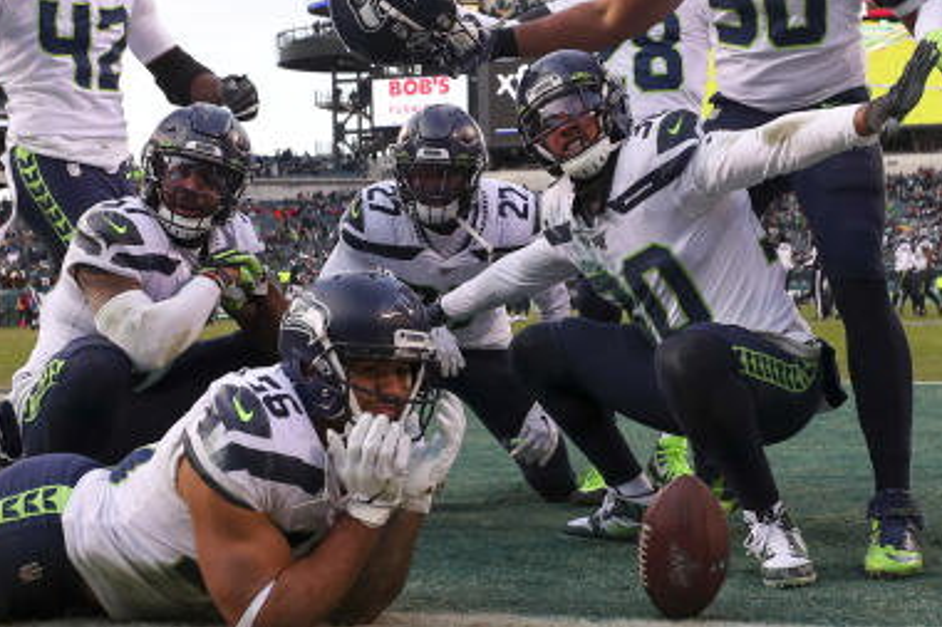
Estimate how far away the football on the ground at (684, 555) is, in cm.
357.2
